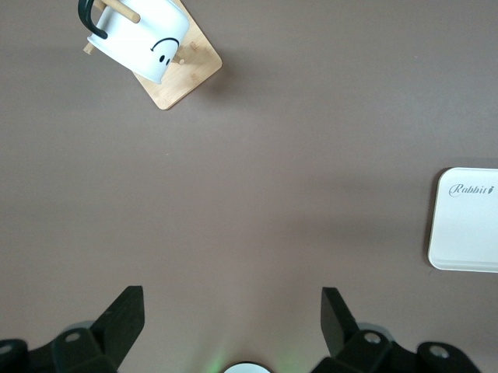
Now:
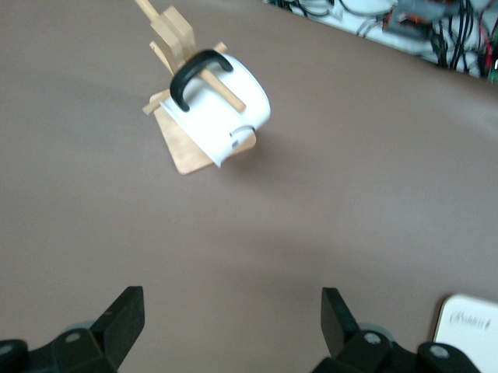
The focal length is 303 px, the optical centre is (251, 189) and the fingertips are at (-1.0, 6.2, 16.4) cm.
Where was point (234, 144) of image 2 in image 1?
[161, 59]
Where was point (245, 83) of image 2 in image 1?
out of view
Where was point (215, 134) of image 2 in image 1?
[138, 52]
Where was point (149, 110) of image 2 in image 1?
[89, 51]
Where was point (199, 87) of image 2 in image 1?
[109, 12]
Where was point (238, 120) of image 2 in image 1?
[153, 34]
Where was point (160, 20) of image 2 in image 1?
out of view
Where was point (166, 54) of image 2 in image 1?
out of view
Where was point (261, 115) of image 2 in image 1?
[176, 25]
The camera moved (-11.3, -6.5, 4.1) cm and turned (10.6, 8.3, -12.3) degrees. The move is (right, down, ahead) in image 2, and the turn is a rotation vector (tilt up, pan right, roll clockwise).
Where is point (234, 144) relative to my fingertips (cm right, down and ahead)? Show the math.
In image 1: (161, 59)
Lens distortion: small
Corrected for the turn = (161, 59) rotated by (-10.6, -8.3, 12.3) degrees = (143, 96)
Parallax in x = 143 - 234 = -91 px
Pixels from centre = 143 - 251 = -108 px
Depth = (focal length * move right - pixels from centre * move ahead) / parallax = (303 * (-11.3) - (-108) * 4.1) / (-91) = (-3423.9 - (-442.8)) / (-91) = -2981.1 / (-91) = 32.8 cm
Right of the camera = (x - centre x) * depth / focal length = (234 - 251) * 32.8 / 303 = -1.8 cm
Down from the camera = (y - centre y) * depth / focal length = (144 - 189) * 32.8 / 303 = -4.9 cm
From the fingertips = (right, down, depth) - fingertips = (-1.8, -4.9, 32.8) - (-1.0, 6.2, 16.4) = (-0.8, -11.1, 16.4) cm
Is that point where the fingertips would close? no
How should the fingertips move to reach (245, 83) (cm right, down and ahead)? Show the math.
In image 1: out of view, so can't triangulate
Depth by eye: about 29.8 cm
Right of the camera = (x - centre x) * depth / focal length = (245 - 251) * 29.8 / 303 = -0.6 cm
Down from the camera = (y - centre y) * depth / focal length = (83 - 189) * 29.8 / 303 = -10.4 cm
From the fingertips = (right, down, depth) - fingertips = (-0.6, -10.4, 29.8) - (-1.0, 6.2, 16.4) = (0.4, -16.6, 13.4) cm
Is that point where the fingertips would close? no
